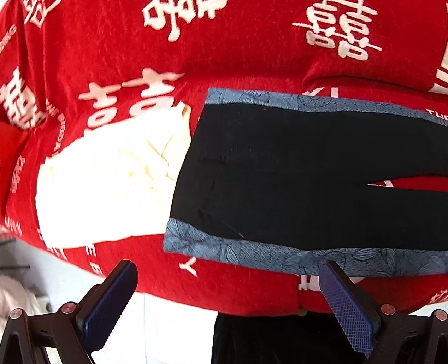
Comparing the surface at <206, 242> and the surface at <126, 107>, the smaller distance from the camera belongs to the surface at <206, 242>.
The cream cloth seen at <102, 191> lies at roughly 47 centimetres from the camera.
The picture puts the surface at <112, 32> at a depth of 40 centimetres.
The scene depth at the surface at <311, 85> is 48 centimetres.
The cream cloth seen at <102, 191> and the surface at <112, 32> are 40 centimetres apart.
